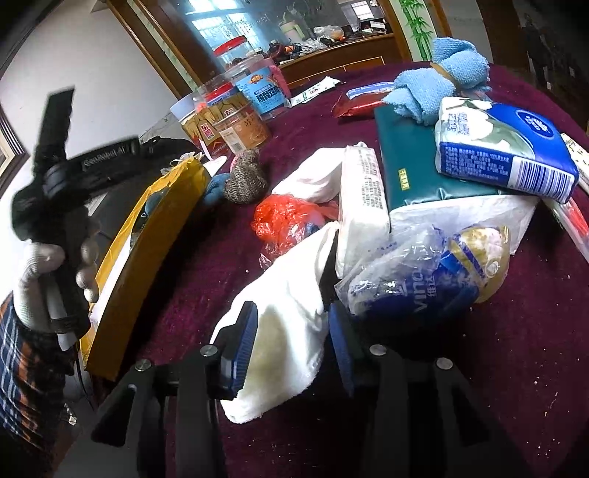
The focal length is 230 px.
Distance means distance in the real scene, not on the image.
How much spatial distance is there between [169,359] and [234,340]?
0.472 ft

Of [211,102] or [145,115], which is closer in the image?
[211,102]

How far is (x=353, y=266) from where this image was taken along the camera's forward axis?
112mm

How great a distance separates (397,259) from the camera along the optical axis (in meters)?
0.094

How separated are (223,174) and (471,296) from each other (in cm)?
30.7

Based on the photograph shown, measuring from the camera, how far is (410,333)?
101mm

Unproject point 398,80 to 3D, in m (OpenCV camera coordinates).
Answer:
(0.068, -0.108, 0.105)

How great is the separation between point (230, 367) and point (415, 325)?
8.5cm

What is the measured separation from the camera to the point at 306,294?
11.0 cm

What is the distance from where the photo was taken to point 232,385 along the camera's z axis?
0.204 ft

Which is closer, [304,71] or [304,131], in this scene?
[304,131]

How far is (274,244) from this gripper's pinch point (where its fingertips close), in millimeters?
53

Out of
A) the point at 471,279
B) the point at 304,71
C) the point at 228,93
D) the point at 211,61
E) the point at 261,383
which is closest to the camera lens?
the point at 471,279

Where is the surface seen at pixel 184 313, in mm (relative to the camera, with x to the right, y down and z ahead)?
(-107, 65, 197)

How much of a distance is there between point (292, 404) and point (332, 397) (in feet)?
0.079

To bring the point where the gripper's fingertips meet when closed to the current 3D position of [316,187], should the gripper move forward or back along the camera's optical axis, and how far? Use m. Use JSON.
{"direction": "forward", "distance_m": 0.049}

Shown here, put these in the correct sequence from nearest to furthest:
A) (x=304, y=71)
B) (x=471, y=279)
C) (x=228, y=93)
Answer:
(x=471, y=279), (x=228, y=93), (x=304, y=71)

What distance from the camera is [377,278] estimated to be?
9.7 cm

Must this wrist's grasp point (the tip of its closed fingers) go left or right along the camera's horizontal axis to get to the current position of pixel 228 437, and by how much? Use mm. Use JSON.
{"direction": "left", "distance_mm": 43}

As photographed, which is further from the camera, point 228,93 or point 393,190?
point 228,93

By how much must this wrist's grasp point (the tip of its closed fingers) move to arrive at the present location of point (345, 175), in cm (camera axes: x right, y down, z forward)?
(3.0, -8.0, 0.0)

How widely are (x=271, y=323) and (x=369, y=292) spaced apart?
5.0 centimetres

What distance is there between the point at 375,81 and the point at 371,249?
1.581ft

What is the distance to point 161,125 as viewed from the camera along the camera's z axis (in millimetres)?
1361

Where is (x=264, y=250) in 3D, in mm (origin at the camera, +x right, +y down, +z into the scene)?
(-22, 2, 171)

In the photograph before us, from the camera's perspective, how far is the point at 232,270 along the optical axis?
0.202 meters

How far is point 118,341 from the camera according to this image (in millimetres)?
161
